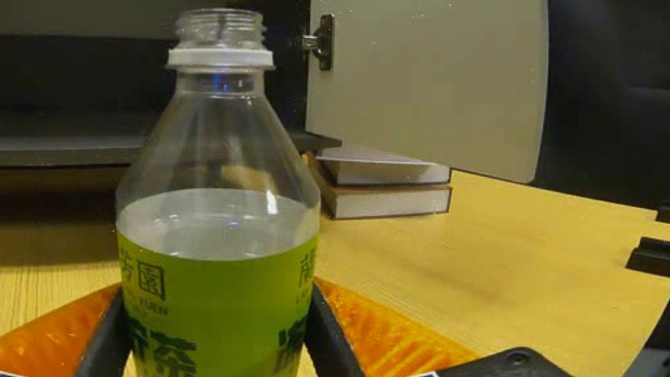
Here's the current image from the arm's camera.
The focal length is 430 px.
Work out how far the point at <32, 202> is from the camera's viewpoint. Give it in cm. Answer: 42.8 cm from the camera.
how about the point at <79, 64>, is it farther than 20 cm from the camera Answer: yes
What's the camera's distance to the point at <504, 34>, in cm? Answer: 24.8 cm or so.
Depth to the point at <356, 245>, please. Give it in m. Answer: Approximately 0.443 m.
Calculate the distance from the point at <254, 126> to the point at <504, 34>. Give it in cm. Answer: 21.7 cm
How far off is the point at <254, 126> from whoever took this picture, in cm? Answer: It's 10.4 cm away.
